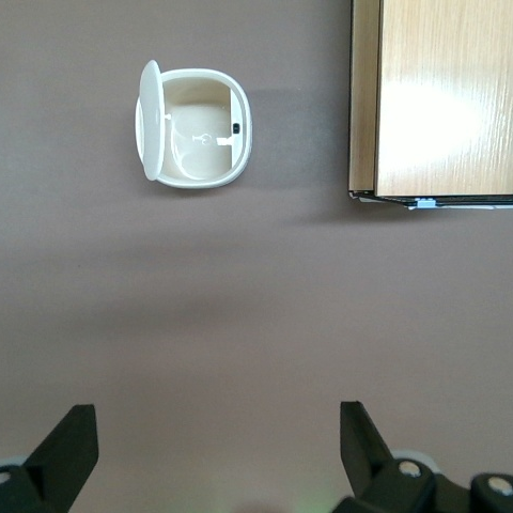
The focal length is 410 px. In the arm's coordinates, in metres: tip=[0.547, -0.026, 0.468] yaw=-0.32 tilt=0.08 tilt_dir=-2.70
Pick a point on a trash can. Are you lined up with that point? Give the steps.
Trash can: pixel (206, 140)
Going straight down, the gripper lands at: (260, 236)
Offset right in the picture ≈ -0.059 m
Offset up in the picture ≈ 0.131 m
Picture right, in the arm's axes = (cos(yaw), sin(yaw)) = (cos(-0.32), sin(-0.32)) = (0.949, -0.315)
Picture up, in the arm's axes = (-sin(yaw), cos(yaw)) = (0.315, 0.949)
Move = offset right × picture right + offset up × picture up = -0.059 × (0.949, -0.315) + 0.131 × (0.315, 0.949) = (-0.015, 0.143) m
New position = tip + move = (0.547, -0.026) + (-0.015, 0.143) = (0.532, 0.117) m
Length of the move = √((-0.015)² + 0.143²) = 0.144 m
Lined up (within 0.02 m)? 0.144 ≥ 0.02, so no
